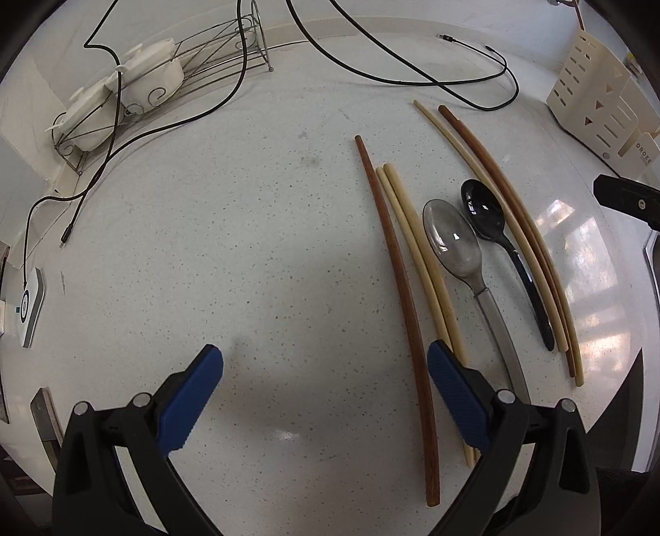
The camera is separated from the countertop at 248,248 by 5.9 inches.
The distance of the countertop at 248,248 from the spot at pixel 297,85 is about 7.5 inches.
Measured from the camera, the spot at pixel 297,85 is 8.1 inches away.
